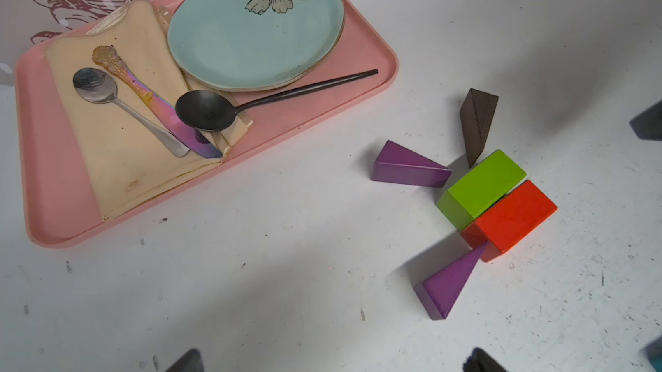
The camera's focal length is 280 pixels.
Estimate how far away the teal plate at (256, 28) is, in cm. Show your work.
Physical size ≈ 19.6 cm
Edges: (168, 41), (344, 15)
Apparent size = sqrt((344 - 168)^2 + (41 - 15)^2) = 178 px
Depth = focal length * physical size / apparent size = 280 * 19.6 / 178 = 30.8 cm
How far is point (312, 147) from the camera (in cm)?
27.5
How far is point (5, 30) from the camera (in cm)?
31.0
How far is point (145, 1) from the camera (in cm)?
33.1
